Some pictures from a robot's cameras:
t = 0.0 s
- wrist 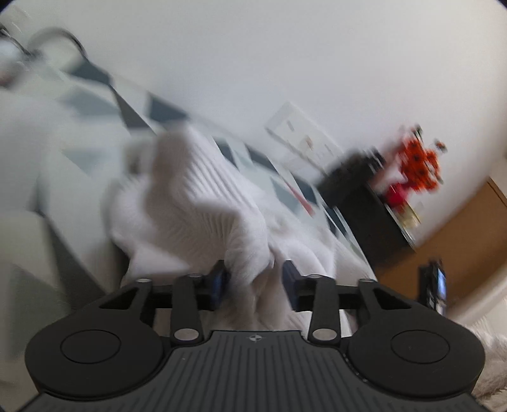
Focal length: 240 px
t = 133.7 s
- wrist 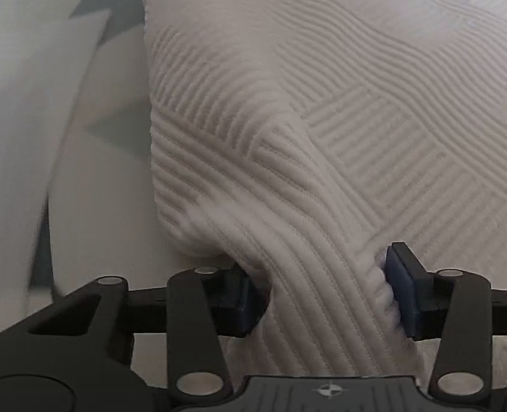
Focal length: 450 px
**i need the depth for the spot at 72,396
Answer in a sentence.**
The camera sees the spot at 72,396 at a depth of 6.3 centimeters.

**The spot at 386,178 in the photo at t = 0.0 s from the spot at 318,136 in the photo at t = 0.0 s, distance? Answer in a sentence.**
The Euclidean distance from the spot at 386,178 in the photo at t = 0.0 s to the spot at 318,136 in the photo at t = 0.0 s measures 47.3 centimeters.

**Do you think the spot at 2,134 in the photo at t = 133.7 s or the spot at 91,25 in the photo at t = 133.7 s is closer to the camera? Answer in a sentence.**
Weighing the spot at 2,134 in the photo at t = 133.7 s against the spot at 91,25 in the photo at t = 133.7 s for camera distance, the nearer is the spot at 2,134 in the photo at t = 133.7 s.

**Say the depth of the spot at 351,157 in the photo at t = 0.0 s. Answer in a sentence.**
From where the picture was taken, the spot at 351,157 in the photo at t = 0.0 s is about 76.0 centimeters away.

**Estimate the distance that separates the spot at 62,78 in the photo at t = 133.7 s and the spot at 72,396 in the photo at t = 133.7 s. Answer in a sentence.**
A string stretched from the spot at 62,78 in the photo at t = 133.7 s to the spot at 72,396 in the photo at t = 133.7 s would measure 22.4 centimeters.

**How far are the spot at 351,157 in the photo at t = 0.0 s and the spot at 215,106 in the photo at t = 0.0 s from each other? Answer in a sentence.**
The 3D distance between the spot at 351,157 in the photo at t = 0.0 s and the spot at 215,106 in the photo at t = 0.0 s comes to 50.6 centimeters.

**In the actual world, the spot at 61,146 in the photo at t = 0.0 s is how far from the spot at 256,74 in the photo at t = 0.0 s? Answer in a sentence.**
The estimated distance from the spot at 256,74 in the photo at t = 0.0 s to the spot at 61,146 in the photo at t = 0.0 s is 42.0 centimeters.

